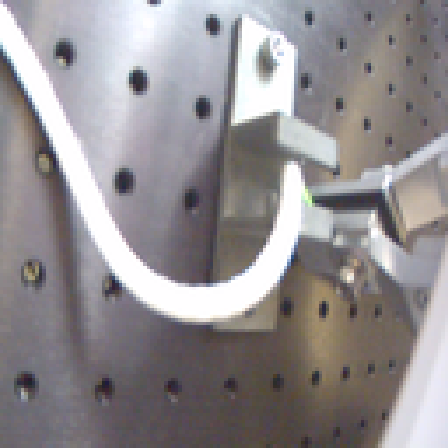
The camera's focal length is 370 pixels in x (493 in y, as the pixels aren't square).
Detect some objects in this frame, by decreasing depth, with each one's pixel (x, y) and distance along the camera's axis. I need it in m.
- metal screw: [274, 47], 0.136 m
- silver metal bracket: [264, 131], 0.111 m
- metal screw: [43, 162], 0.110 m
- metal screw: [33, 271], 0.103 m

